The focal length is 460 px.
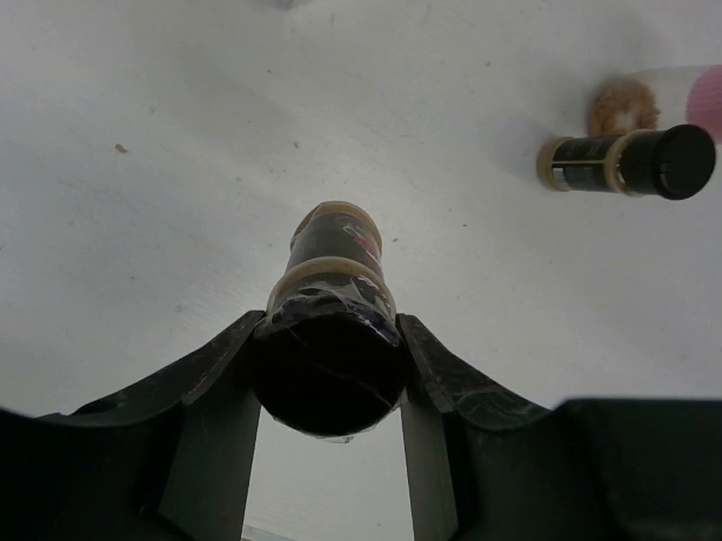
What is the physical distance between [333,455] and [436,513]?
0.292m

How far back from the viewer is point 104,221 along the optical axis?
278mm

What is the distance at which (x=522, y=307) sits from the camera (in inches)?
14.62

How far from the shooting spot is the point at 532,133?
1.123 feet

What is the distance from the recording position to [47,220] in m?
0.270

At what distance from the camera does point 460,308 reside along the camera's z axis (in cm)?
35.7

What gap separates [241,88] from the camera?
0.930ft

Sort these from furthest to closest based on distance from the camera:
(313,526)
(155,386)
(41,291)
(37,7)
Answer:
(313,526)
(41,291)
(37,7)
(155,386)

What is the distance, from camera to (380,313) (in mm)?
118

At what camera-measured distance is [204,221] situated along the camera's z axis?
29.4cm

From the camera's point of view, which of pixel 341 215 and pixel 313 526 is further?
pixel 313 526

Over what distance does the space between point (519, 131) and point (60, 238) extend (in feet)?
1.037

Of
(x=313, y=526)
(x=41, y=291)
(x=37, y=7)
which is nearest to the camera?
(x=37, y=7)

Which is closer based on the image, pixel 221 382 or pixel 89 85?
pixel 221 382

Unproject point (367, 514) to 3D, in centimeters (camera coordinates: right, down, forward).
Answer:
(0.5, 19.9, 37.3)

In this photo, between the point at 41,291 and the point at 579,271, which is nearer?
the point at 41,291

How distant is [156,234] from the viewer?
0.288 m

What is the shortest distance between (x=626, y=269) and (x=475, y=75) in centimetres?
20.9

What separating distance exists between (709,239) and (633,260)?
8.1cm

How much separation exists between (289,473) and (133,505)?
313 mm

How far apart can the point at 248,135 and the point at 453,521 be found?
0.267 meters

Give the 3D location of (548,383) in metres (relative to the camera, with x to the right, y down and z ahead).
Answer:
(0.159, 0.096, 0.395)

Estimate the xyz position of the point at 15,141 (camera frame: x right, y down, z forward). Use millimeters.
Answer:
(-198, -74, 257)
